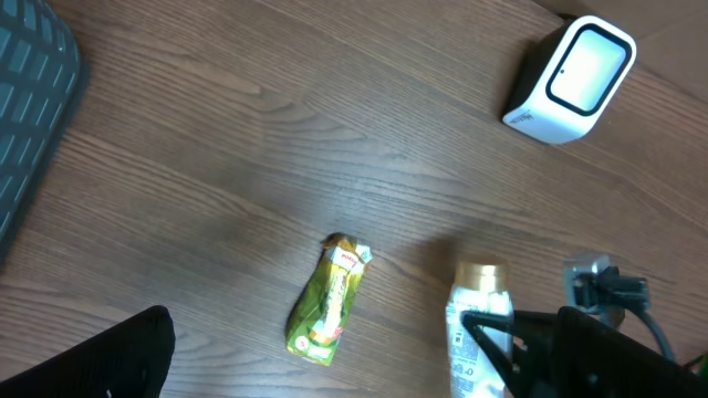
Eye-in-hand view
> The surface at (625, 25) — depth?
~484 mm
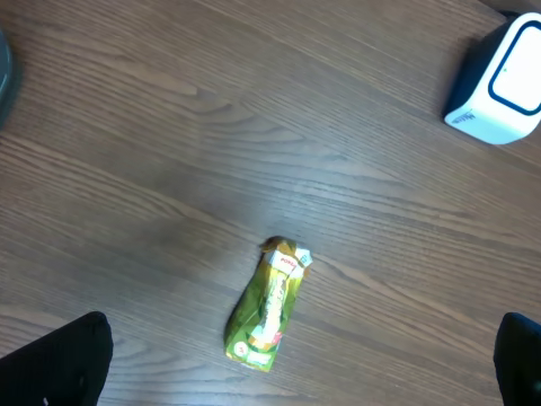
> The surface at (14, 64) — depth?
~363 mm
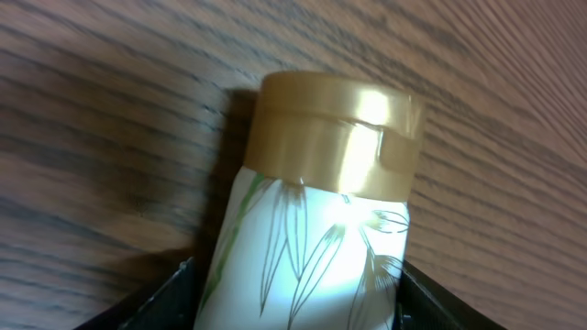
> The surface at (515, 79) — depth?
~161 mm
